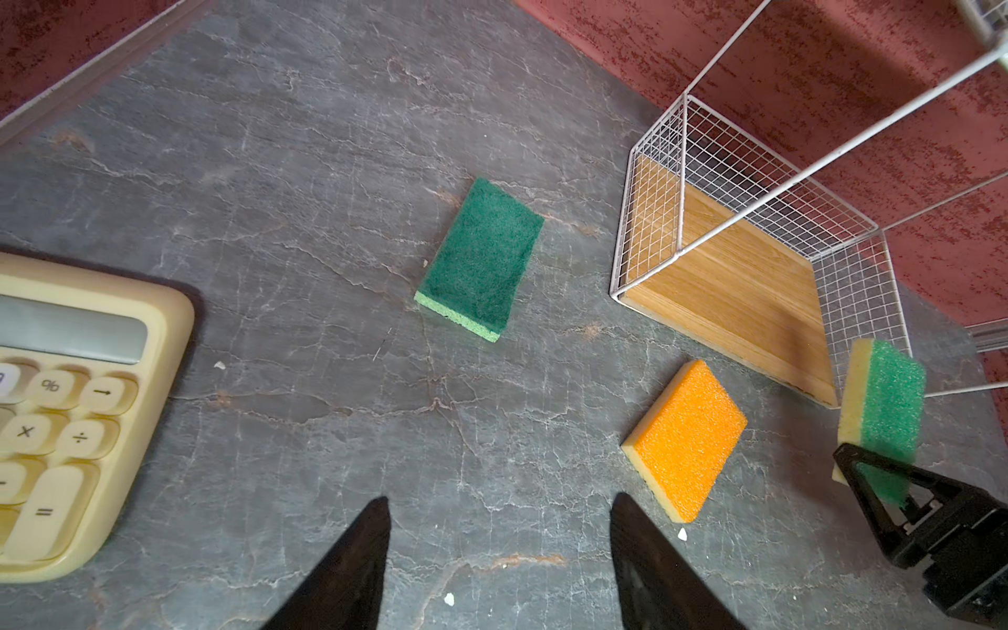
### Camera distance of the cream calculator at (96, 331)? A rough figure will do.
18 cm

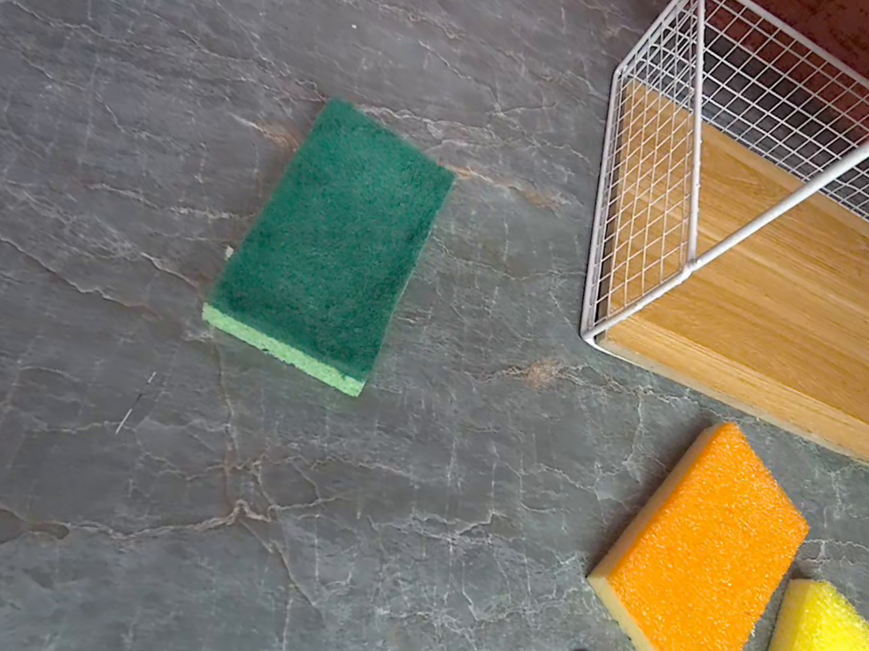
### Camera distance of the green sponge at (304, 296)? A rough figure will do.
24 cm

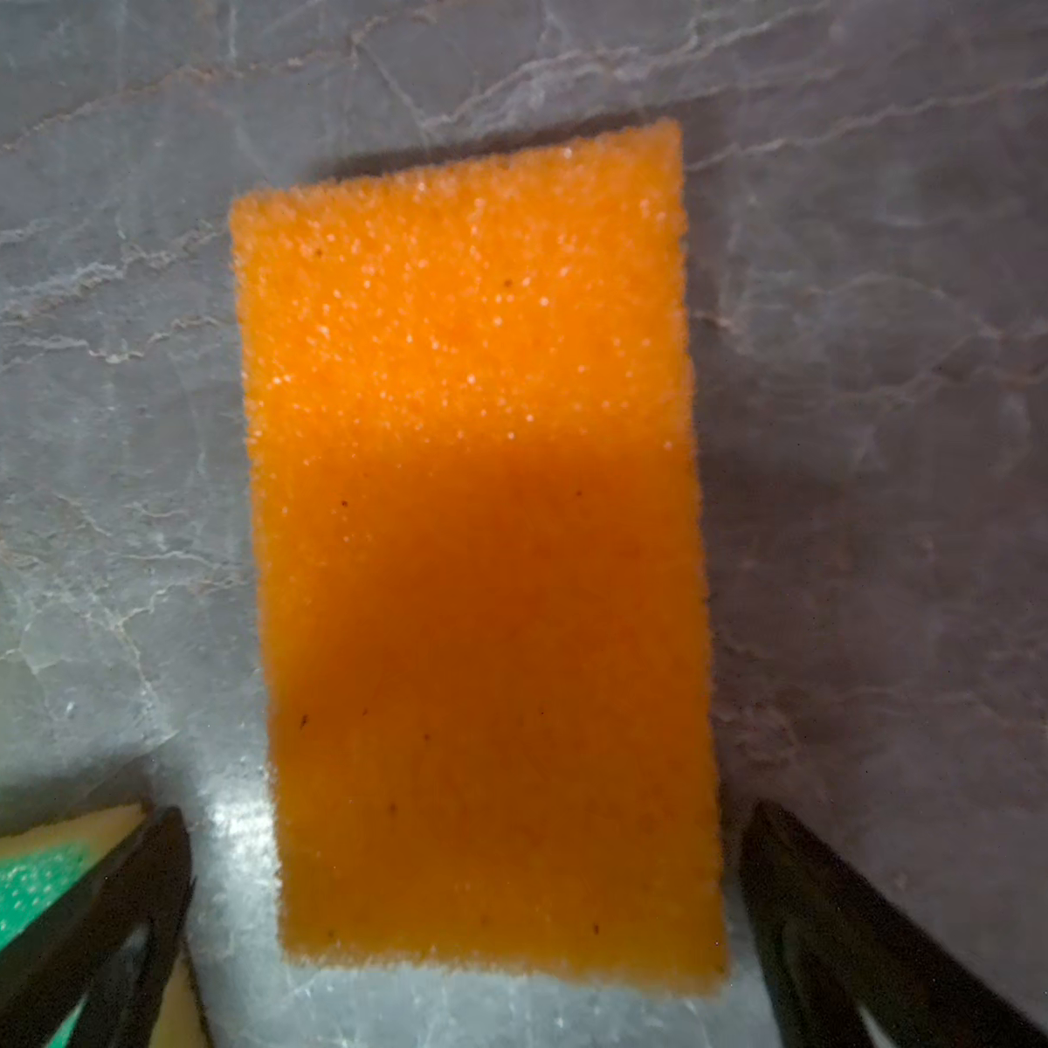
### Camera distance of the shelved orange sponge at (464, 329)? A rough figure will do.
9 cm

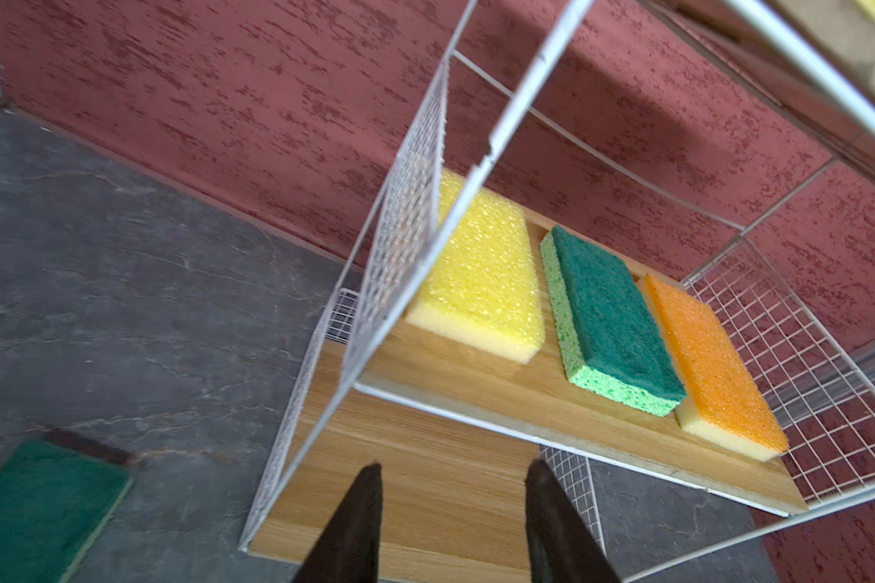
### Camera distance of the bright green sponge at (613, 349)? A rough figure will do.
22 cm

